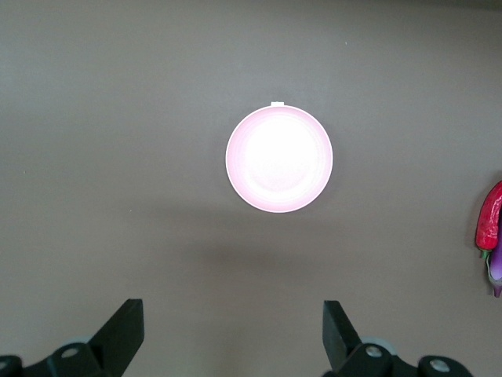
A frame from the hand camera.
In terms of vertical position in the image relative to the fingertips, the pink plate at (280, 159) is further up.
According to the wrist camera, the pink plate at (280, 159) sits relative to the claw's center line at 3.5 in up.
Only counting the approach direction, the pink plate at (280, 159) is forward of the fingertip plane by 16.7 in.
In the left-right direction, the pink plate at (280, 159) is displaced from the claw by 2.4 in to the right.
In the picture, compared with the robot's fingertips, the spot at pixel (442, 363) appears lower.
